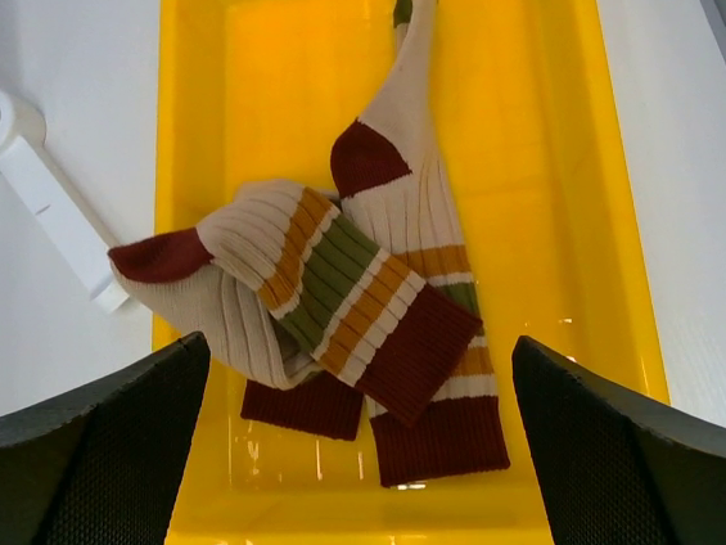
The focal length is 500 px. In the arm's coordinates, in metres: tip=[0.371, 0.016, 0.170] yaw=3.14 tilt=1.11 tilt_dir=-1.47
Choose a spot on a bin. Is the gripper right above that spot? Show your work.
Bin: at (598, 169)
Going straight down, the gripper lands at: (413, 370)
Gap right in the picture ~ 0.096 m
Gap up in the picture ~ 0.093 m
Picture right, in the arm's axes = (cos(yaw), sin(yaw)) = (cos(3.14), sin(3.14)) = (-1.000, 0.002)
Picture up, in the arm's axes = (-sin(yaw), cos(yaw)) = (-0.002, -1.000)
Move = gap right * picture right + gap up * picture up = 0.096 * (-1.000, 0.002) + 0.093 * (-0.002, -1.000) = (-0.096, -0.093) m
Target = tip + move = (0.371, 0.016) + (-0.096, -0.093) = (0.275, -0.077) m
Length of the move = sqrt((-0.096)**2 + (-0.093)**2) = 0.134 m
Lined up (within 0.02 m)? 0.134 >= 0.02, so no
